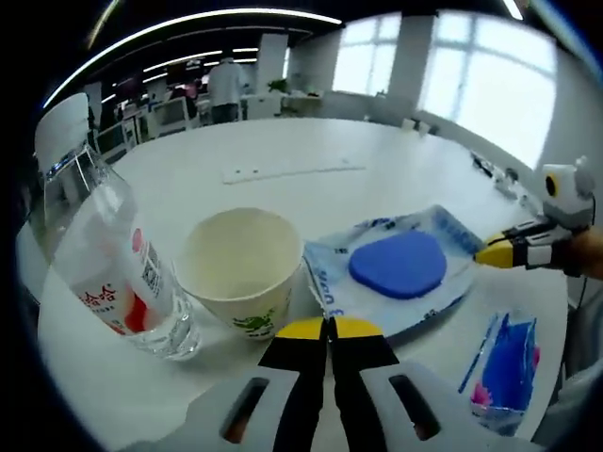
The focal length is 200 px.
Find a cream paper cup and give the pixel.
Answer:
(241, 268)

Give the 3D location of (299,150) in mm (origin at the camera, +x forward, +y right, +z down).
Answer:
(454, -53, -198)

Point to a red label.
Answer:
(138, 314)

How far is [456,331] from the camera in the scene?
148 millimetres

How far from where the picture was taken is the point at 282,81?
2.654m

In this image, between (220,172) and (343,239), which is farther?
(220,172)

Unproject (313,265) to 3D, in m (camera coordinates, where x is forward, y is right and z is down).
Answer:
(0.170, -0.007, 0.028)

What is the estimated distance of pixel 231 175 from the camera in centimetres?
32.5

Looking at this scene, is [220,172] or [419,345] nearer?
[419,345]

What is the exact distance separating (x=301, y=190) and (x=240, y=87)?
253.4 centimetres

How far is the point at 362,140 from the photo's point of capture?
0.606 m

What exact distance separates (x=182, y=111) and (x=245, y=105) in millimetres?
1003

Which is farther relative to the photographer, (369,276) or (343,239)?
(343,239)

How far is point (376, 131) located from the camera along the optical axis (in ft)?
2.631

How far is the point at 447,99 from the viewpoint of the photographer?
1.693 metres

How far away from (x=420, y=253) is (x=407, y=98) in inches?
118.43

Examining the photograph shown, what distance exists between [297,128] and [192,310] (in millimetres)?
671

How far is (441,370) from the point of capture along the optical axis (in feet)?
0.392

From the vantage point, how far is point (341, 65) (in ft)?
10.319
